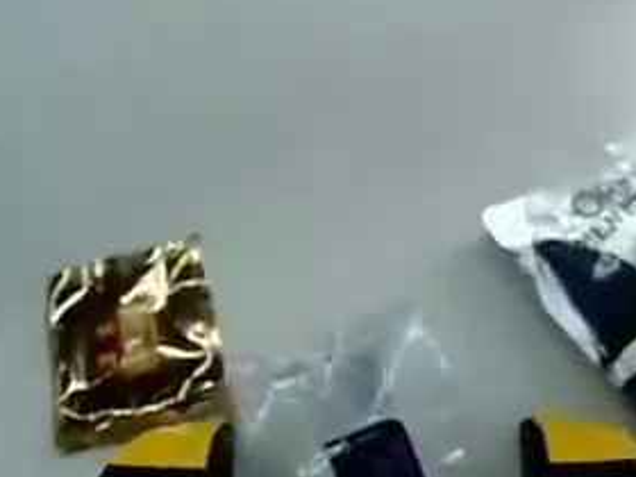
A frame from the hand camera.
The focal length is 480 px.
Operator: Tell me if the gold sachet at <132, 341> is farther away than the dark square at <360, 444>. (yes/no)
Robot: Yes
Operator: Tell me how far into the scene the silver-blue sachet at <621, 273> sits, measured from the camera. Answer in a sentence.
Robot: That's 0.133 meters.
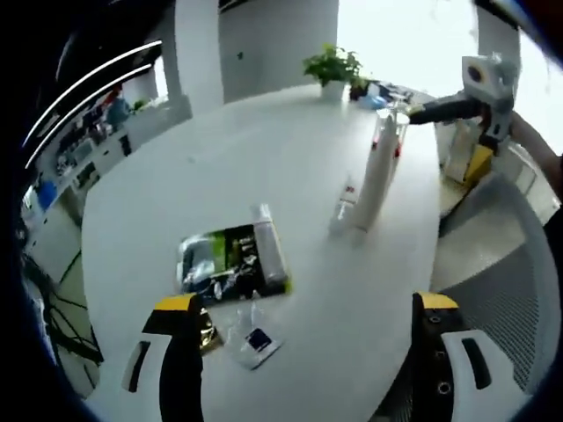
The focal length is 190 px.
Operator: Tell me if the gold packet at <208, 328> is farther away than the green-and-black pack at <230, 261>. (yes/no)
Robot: No
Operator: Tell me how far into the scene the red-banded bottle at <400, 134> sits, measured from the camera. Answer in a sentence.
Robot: That's 0.183 meters.
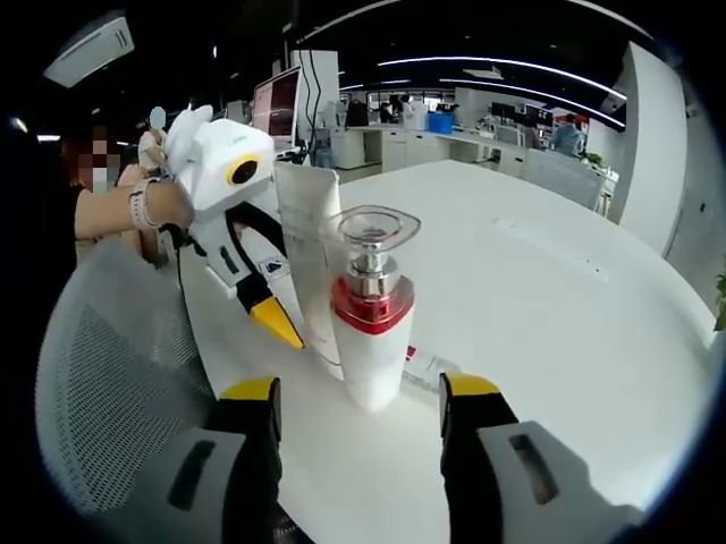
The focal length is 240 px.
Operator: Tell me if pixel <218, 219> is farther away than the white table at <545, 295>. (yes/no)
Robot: No
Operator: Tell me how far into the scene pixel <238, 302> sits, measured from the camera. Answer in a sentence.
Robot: That's 0.301 meters.
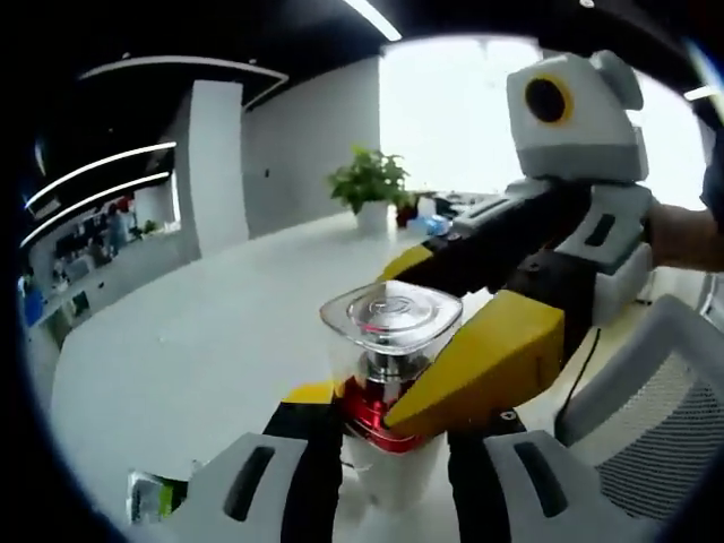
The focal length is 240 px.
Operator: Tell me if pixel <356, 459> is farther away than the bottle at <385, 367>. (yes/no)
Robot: Yes
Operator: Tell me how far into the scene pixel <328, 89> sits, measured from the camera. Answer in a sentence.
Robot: That's 1.996 meters.
